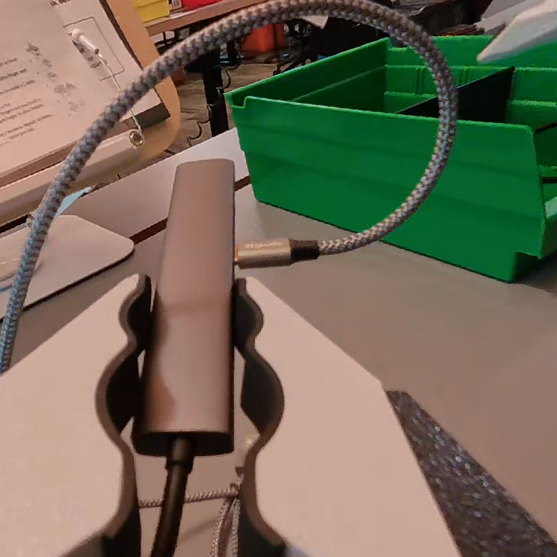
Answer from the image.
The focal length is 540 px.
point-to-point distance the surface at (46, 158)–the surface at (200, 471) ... 25.0 cm.
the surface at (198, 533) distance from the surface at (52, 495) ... 18.0 cm.
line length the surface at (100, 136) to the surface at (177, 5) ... 234.5 cm.
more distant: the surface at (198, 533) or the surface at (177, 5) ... The surface at (177, 5).
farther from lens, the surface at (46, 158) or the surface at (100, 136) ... The surface at (46, 158).
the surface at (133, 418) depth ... 11.1 cm.
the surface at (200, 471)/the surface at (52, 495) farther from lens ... The surface at (200, 471).
